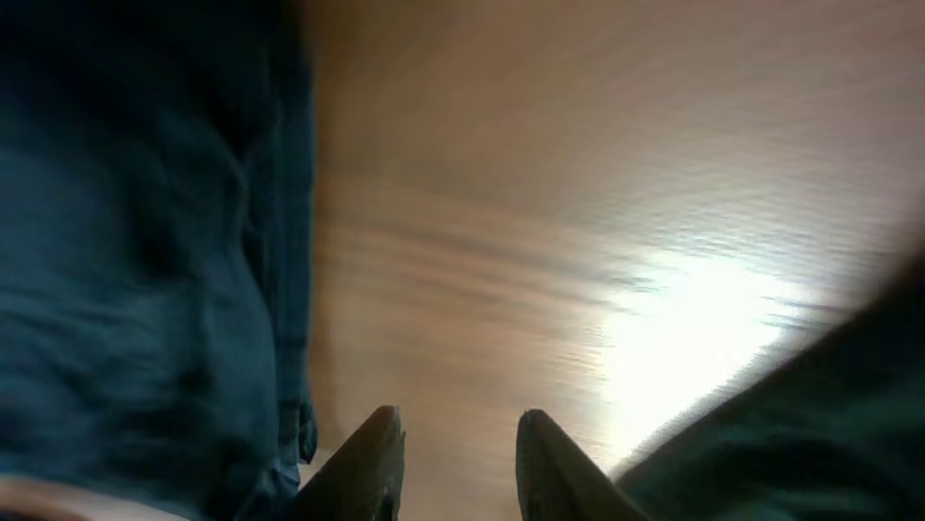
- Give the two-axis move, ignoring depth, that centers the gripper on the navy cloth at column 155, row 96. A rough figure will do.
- 10 cm to the left and 6 cm up
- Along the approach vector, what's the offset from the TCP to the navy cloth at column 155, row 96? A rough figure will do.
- around 9 cm
